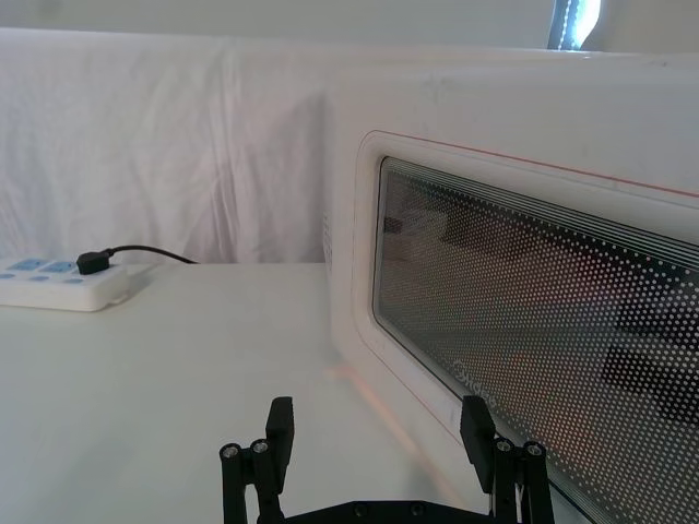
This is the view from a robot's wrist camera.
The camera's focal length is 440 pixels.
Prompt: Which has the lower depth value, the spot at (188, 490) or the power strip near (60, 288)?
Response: the spot at (188, 490)

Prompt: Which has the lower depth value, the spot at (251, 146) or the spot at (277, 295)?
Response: the spot at (277, 295)

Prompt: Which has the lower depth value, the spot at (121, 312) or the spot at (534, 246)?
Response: the spot at (534, 246)

